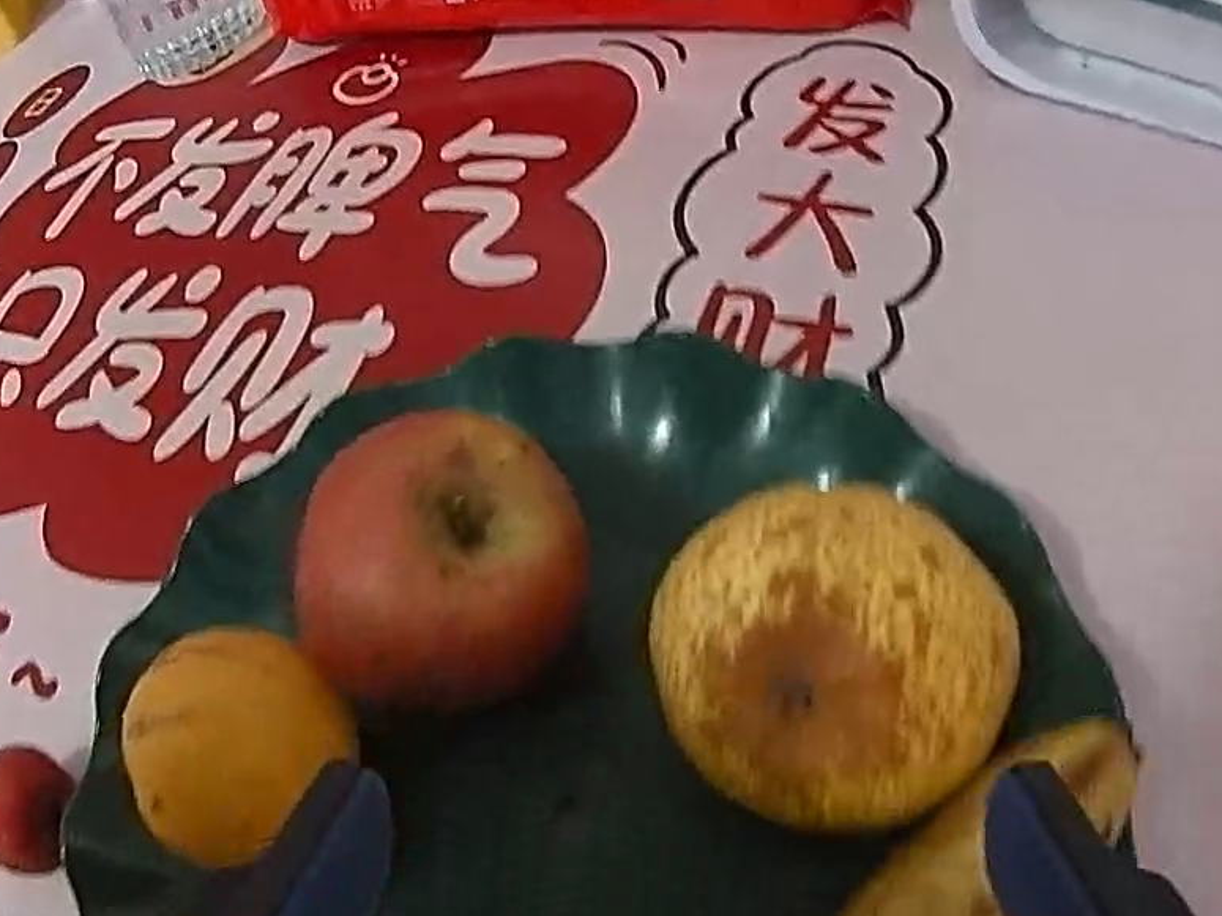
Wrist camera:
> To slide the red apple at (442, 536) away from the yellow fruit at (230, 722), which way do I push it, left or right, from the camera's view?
Right
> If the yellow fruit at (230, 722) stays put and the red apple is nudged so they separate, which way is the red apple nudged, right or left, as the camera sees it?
Right
